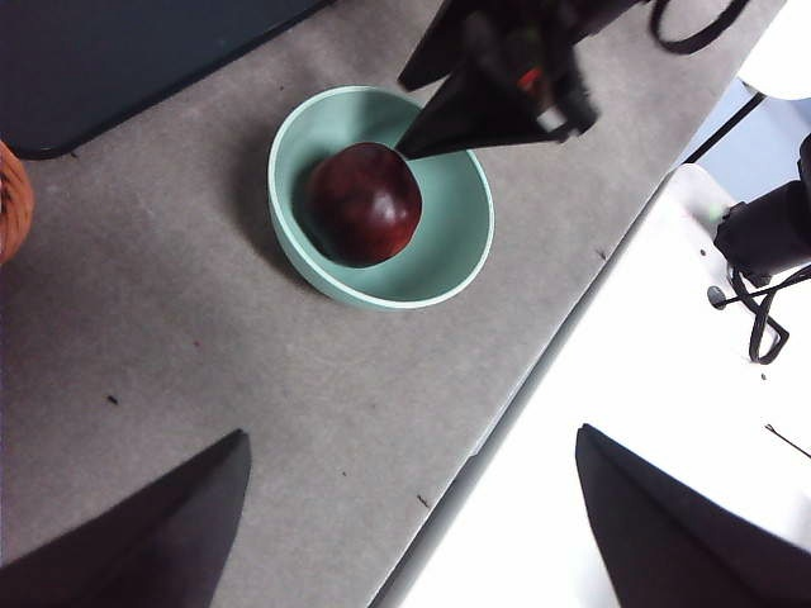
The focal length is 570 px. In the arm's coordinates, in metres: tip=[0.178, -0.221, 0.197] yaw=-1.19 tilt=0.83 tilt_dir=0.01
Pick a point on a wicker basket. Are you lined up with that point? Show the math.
Wicker basket: at (6, 204)
Going straight down, the gripper lands at: (280, 502)
Gap right in the picture ≈ -0.118 m
Gap up in the picture ≈ 0.093 m
Picture right, in the arm's axes = (cos(yaw), sin(yaw)) = (cos(-1.19), sin(-1.19)) = (0.372, -0.928)
Picture up, in the arm's axes = (-sin(yaw), cos(yaw)) = (0.928, 0.372)
Move = gap right × picture right + gap up × picture up = -0.118 × (0.372, -0.928) + 0.093 × (0.928, 0.372) = (0.042, 0.144) m
Target = tip + move = (0.178, -0.221) + (0.042, 0.144) = (0.220, -0.077) m
Length of the move = √(0.042² + 0.144²) = 0.150 m
Lined up (within 0.02 m)? 0.150 ≥ 0.02, so no
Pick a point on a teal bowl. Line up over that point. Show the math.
Teal bowl: at (450, 242)
Going straight down, the gripper lands at: (280, 502)
Gap right in the picture ≈ 0.077 m
Gap up in the picture ≈ 0.139 m
Picture right, in the arm's axes = (cos(yaw), sin(yaw)) = (cos(-1.19), sin(-1.19)) = (0.372, -0.928)
Picture up, in the arm's axes = (-sin(yaw), cos(yaw)) = (0.928, 0.372)
Move = gap right × picture right + gap up × picture up = 0.077 × (0.372, -0.928) + 0.139 × (0.928, 0.372) = (0.158, -0.020) m
Target = tip + move = (0.178, -0.221) + (0.158, -0.020) = (0.336, -0.241) m
Length of the move = √(0.158² + (-0.020)²) = 0.159 m
Already lined up (within 0.02 m)? 0.159 ≥ 0.02, so no
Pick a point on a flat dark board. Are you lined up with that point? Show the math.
Flat dark board: at (103, 65)
Going straight down, the gripper lands at: (280, 502)
Gap right in the picture ≈ -0.112 m
Gap up in the picture ≈ 0.209 m
Picture right, in the arm's axes = (cos(yaw), sin(yaw)) = (cos(-1.19), sin(-1.19)) = (0.372, -0.928)
Picture up, in the arm's axes = (-sin(yaw), cos(yaw)) = (0.928, 0.372)
Move = gap right × picture right + gap up × picture up = -0.112 × (0.372, -0.928) + 0.209 × (0.928, 0.372) = (0.152, 0.182) m
Target = tip + move = (0.178, -0.221) + (0.152, 0.182) = (0.330, -0.039) m
Length of the move = √(0.152² + 0.182²) = 0.237 m
Lined up (within 0.02 m)? 0.237 ≥ 0.02, so no
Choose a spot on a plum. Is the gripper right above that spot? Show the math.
Plum: at (364, 204)
Going straight down, the gripper lands at: (280, 502)
Gap right in the picture ≈ 0.018 m
Gap up in the picture ≈ 0.133 m
Picture right, in the arm's axes = (cos(yaw), sin(yaw)) = (cos(-1.19), sin(-1.19)) = (0.372, -0.928)
Picture up, in the arm's axes = (-sin(yaw), cos(yaw)) = (0.928, 0.372)
Move = gap right × picture right + gap up × picture up = 0.018 × (0.372, -0.928) + 0.133 × (0.928, 0.372) = (0.130, 0.033) m
Target = tip + move = (0.178, -0.221) + (0.130, 0.033) = (0.308, -0.188) m
Length of the move = √(0.130² + 0.033²) = 0.134 m
Lined up (within 0.02 m)? 0.134 ≥ 0.02, so no
